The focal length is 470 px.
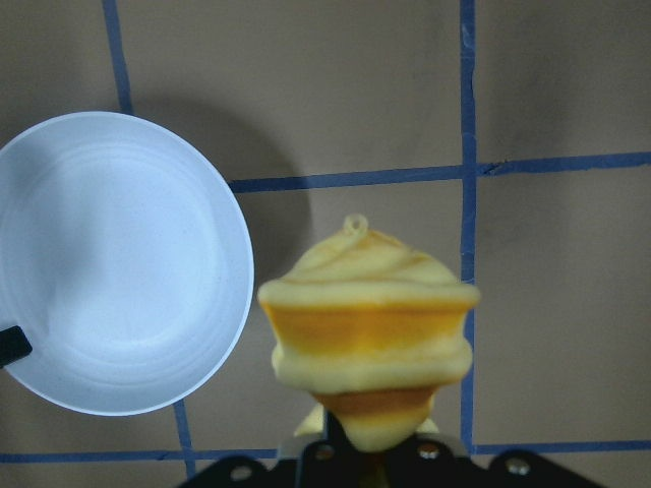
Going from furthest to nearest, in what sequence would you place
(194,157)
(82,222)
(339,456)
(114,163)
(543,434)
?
(543,434) → (82,222) → (114,163) → (194,157) → (339,456)

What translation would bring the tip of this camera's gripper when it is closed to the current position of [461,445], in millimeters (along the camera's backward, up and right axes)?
(43, 8, 21)

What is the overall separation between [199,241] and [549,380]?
0.302m

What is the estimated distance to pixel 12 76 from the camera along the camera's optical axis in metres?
0.345

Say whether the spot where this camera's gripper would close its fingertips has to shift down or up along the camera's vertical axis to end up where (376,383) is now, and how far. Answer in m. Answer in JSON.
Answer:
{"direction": "up", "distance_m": 0.025}

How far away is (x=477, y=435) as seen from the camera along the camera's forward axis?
1.319 feet

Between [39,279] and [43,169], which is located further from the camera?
[39,279]

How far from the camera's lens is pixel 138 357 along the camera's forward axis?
387mm

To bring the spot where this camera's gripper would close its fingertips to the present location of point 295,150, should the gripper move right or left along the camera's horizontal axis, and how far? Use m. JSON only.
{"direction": "left", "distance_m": 0.035}

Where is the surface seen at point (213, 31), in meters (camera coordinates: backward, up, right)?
(-0.327, 0.148, -0.079)

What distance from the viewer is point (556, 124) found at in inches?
12.99

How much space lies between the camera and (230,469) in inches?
4.14

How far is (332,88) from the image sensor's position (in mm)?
333

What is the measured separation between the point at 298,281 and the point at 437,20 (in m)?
0.267

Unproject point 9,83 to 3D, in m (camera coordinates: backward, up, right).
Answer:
(-0.346, 0.118, -0.234)

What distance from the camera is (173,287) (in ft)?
1.246

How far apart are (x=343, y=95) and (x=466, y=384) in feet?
0.821

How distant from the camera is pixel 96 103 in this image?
34.6 cm

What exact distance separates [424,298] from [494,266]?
10.47 inches

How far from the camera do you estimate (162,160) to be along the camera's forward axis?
1.112 ft

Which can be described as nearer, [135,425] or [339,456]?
[339,456]

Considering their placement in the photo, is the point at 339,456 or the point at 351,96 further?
the point at 351,96

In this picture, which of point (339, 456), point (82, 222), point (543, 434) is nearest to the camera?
point (339, 456)

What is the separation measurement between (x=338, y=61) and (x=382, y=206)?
0.353 ft

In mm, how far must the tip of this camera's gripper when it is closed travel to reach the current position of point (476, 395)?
266

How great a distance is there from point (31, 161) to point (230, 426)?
0.264 m

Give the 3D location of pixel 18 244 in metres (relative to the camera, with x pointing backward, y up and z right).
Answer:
(-0.352, 0.000, -0.230)
